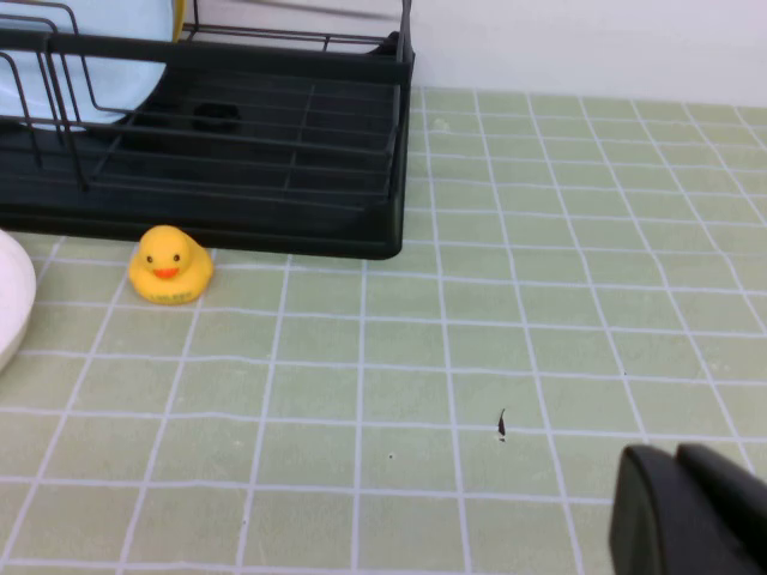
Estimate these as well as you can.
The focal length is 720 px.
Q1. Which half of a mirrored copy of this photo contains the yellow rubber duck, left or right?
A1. right

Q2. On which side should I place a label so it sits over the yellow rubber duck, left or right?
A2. left

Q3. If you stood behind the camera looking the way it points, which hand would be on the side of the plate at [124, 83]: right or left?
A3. left

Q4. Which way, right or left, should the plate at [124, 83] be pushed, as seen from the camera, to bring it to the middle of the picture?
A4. right

